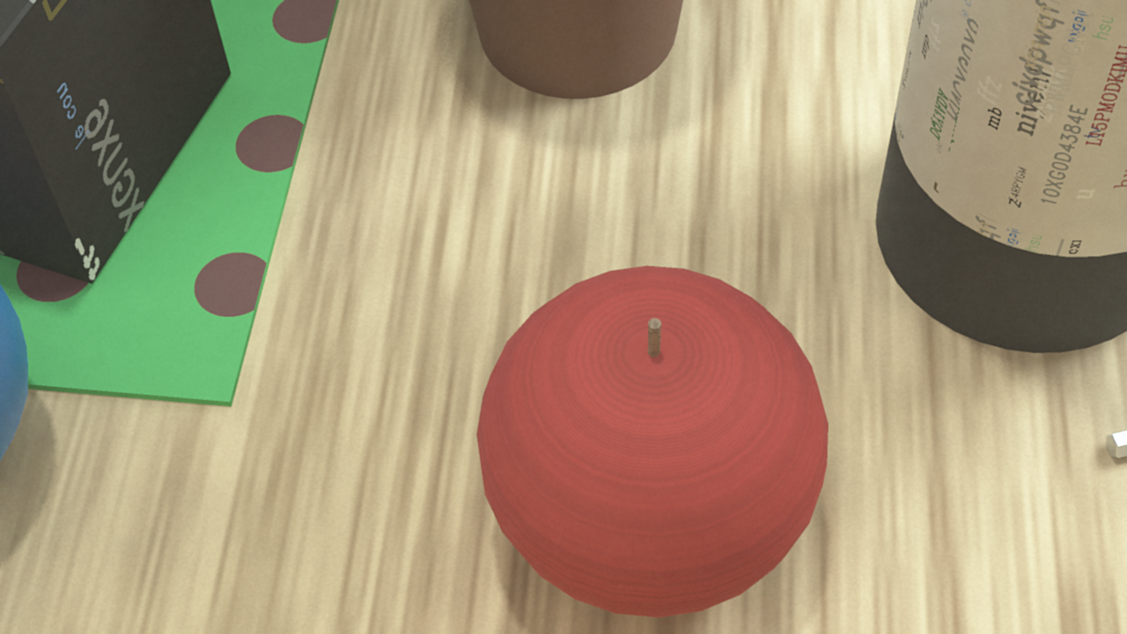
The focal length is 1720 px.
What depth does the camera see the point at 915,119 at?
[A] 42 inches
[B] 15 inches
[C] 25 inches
B
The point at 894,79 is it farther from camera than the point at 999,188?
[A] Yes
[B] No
A
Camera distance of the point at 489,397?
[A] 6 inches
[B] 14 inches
B
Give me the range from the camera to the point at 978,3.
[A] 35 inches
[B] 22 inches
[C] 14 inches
C
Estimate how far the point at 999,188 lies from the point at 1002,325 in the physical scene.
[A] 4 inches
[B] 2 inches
B
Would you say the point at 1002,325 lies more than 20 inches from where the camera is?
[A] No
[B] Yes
A
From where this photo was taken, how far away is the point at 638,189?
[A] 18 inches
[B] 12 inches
A
